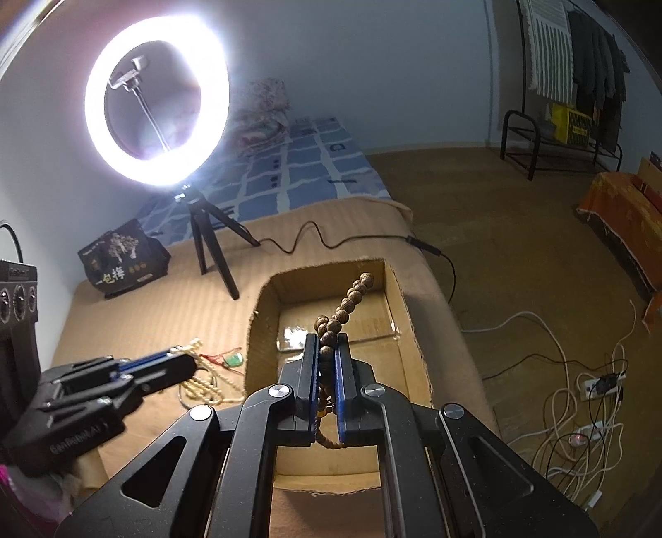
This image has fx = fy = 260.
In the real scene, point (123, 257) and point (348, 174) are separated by 625 millimeters, point to point.
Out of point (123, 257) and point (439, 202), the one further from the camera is point (439, 202).
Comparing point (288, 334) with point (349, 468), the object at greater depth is point (288, 334).
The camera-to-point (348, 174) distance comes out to 677 millimeters.
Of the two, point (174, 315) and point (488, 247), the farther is point (488, 247).
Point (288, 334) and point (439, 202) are 1005 millimeters apart.
